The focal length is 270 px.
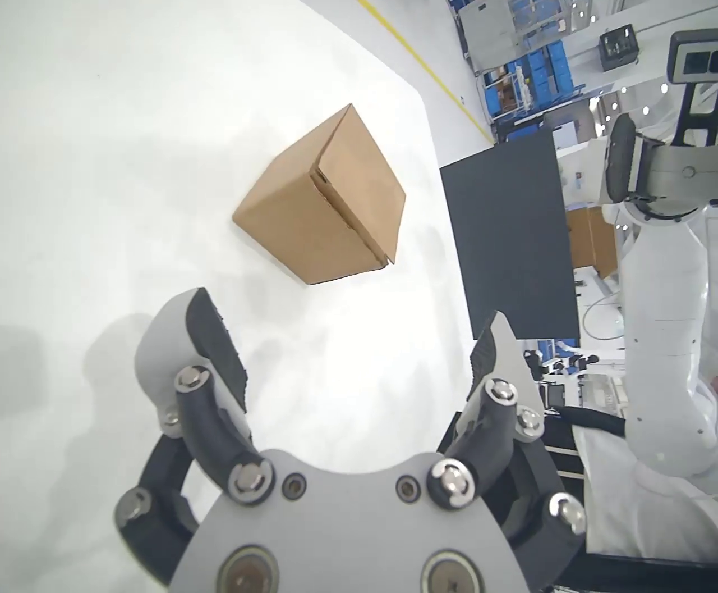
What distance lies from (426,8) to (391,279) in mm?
4593

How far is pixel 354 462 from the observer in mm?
257

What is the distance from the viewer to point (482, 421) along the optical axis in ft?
0.245

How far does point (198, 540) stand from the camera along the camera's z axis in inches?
1.95

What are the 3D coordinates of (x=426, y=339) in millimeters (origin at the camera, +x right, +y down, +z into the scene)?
(116, 60, 412)

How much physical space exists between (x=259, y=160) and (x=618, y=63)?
8.340 meters

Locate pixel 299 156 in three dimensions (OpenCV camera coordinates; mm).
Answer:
(-32, -92, 168)

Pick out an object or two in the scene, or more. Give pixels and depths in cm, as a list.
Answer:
- carton (325,203): 15.3 cm

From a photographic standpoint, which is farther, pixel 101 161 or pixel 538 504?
pixel 101 161

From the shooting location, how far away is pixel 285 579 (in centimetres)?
4.6

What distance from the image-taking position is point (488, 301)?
1.077m

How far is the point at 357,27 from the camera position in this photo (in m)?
1.695

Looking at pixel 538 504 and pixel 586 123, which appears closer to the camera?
pixel 538 504

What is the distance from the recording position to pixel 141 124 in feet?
0.497

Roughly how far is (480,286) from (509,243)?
7.62 inches

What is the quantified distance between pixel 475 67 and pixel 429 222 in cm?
664.2

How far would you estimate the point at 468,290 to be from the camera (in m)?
1.113

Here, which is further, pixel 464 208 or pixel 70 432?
pixel 464 208
